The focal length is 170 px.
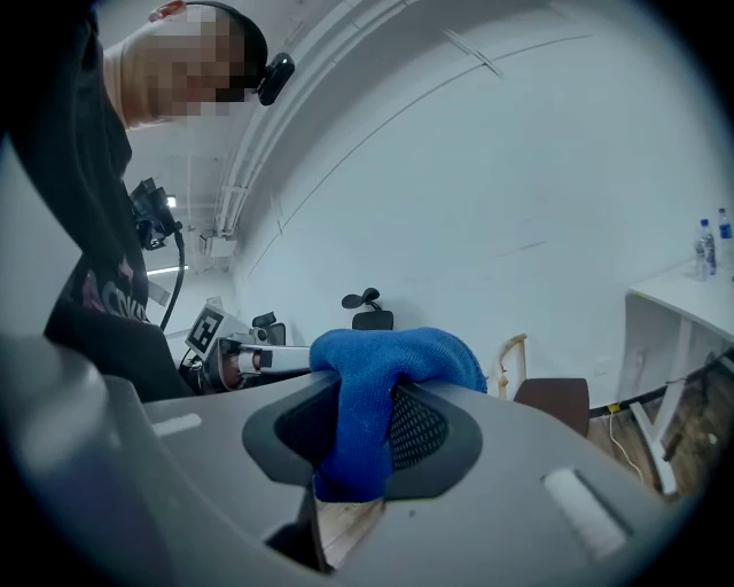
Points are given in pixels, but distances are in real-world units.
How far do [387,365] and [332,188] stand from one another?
1.561m

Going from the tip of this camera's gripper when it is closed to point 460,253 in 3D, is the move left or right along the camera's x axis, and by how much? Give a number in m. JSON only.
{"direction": "right", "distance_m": 0.494}

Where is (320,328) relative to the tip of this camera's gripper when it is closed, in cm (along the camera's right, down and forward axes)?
(-50.6, 37.6, 171.0)

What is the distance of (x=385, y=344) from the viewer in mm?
92

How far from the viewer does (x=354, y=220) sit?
4.088 feet

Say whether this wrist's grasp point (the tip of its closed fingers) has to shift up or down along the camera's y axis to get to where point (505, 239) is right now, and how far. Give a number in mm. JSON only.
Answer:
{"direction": "up", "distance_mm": 292}

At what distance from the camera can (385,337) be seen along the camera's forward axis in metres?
0.096

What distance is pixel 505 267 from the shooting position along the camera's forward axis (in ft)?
2.337

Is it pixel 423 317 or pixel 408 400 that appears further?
pixel 423 317

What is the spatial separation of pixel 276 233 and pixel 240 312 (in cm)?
378.9

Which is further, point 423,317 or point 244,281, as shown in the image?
point 244,281

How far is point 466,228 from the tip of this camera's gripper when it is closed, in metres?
0.933

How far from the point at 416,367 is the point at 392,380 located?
0.014m

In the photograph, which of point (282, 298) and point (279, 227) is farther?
point (282, 298)

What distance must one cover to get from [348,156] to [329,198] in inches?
14.90

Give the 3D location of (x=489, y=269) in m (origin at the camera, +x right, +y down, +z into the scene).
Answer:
(0.607, -0.095, 0.764)

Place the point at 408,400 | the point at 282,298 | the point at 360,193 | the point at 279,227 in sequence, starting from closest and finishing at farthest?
the point at 408,400
the point at 360,193
the point at 279,227
the point at 282,298

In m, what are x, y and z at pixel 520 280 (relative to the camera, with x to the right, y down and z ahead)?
(0.729, -0.041, 0.674)

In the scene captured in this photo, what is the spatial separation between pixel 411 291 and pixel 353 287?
0.495 meters

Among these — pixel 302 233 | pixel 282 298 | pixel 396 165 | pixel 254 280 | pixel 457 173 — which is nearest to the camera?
pixel 457 173

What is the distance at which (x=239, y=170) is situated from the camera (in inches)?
55.39

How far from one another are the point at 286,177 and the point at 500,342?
251.3 cm

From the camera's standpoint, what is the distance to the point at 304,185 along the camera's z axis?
1552 millimetres

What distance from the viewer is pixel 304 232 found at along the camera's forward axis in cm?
168.5

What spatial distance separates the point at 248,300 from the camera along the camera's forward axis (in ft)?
11.869

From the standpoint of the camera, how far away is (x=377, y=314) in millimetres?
1121

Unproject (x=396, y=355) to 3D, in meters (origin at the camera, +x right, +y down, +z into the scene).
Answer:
(0.014, 0.034, 0.083)
